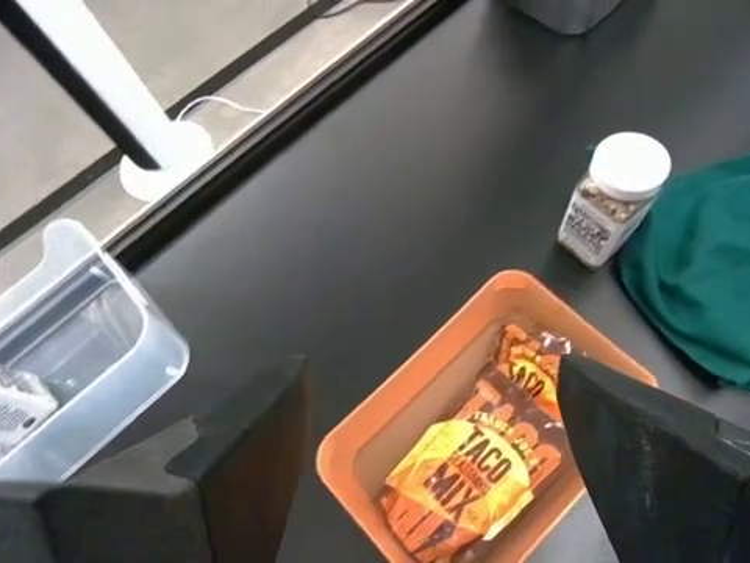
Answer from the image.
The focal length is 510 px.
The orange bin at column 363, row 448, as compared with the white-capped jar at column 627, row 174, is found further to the left in the image.
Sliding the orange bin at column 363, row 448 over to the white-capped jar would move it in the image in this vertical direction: up.
